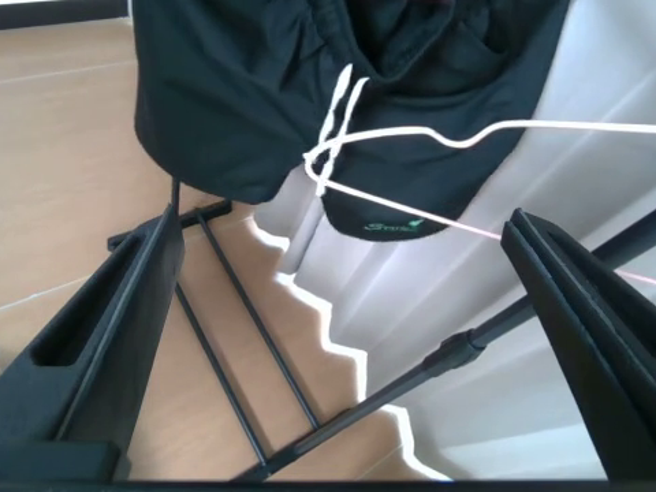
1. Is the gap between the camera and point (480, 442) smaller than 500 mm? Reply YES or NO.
NO
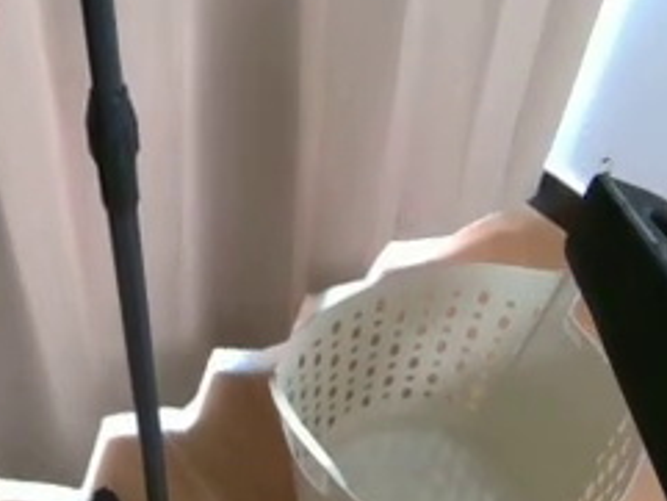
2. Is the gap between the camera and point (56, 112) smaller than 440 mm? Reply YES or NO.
NO
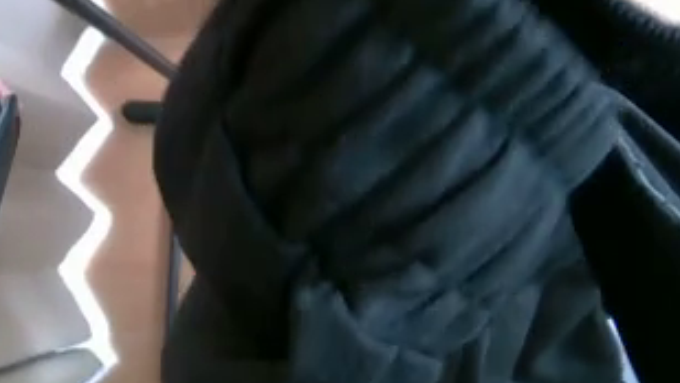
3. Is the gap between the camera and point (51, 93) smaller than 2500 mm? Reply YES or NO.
YES
